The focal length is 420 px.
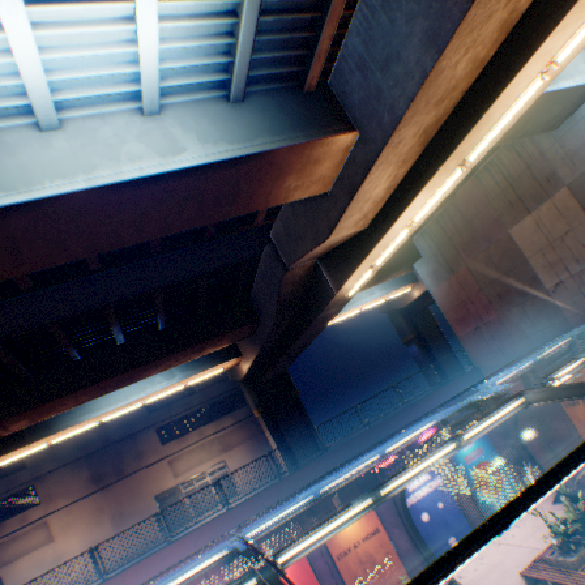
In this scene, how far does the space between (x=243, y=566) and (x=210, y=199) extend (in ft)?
27.1

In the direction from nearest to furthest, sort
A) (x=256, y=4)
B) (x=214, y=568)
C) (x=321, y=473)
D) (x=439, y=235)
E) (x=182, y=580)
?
(x=256, y=4) → (x=182, y=580) → (x=214, y=568) → (x=321, y=473) → (x=439, y=235)

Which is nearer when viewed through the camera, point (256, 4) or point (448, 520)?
point (256, 4)

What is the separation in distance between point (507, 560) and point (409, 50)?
18.4 metres

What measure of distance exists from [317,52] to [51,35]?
4.76m

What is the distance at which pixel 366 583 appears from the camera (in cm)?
1600

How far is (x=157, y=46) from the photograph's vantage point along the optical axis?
728 cm

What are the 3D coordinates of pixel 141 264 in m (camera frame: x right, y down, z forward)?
(-5.39, -0.91, 15.36)

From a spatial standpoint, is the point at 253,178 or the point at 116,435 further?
the point at 116,435

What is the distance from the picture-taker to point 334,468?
1794cm

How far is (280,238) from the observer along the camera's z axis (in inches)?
585

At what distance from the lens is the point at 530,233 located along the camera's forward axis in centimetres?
1768

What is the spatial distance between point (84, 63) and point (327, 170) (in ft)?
17.6

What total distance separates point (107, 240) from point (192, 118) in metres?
2.97

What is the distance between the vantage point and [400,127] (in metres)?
8.75

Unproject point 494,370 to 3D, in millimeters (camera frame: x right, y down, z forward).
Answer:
(10644, 4169, 21388)

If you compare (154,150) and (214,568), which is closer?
(154,150)

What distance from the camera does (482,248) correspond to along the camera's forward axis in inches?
787

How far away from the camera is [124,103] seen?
27.2ft

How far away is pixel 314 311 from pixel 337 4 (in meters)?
11.2

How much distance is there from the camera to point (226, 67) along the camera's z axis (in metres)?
8.75

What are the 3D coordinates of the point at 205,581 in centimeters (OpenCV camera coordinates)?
(-330, 1101, 1477)

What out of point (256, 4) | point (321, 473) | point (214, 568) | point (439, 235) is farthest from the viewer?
point (439, 235)
